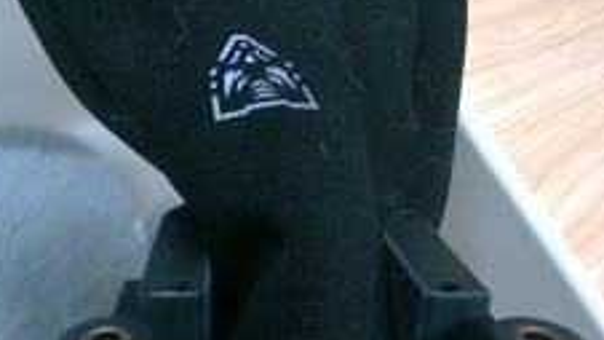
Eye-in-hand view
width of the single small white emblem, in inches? 0.6 inches
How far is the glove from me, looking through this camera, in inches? 3.5 inches
